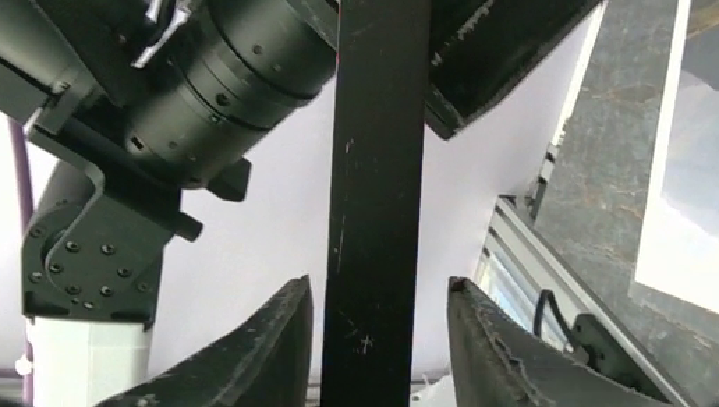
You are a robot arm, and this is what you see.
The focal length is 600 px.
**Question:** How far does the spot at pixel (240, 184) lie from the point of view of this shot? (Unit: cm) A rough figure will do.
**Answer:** about 29 centimetres

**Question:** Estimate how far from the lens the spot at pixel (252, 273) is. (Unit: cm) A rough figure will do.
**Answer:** about 72 centimetres

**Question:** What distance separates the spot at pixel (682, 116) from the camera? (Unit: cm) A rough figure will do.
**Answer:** about 45 centimetres

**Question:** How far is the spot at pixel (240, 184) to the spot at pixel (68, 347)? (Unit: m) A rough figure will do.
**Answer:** about 0.11 metres

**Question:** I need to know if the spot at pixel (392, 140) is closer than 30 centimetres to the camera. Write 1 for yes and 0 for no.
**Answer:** 1

